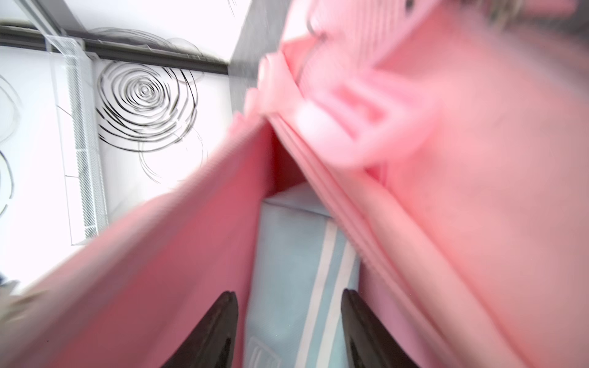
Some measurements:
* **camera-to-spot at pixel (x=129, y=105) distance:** 60.7 centimetres
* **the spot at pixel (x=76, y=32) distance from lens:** 53.1 centimetres
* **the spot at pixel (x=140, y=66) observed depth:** 62.2 centimetres
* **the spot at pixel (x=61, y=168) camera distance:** 53.1 centimetres
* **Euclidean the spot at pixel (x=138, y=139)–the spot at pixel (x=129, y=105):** 9.6 centimetres
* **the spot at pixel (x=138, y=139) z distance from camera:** 61.3 centimetres
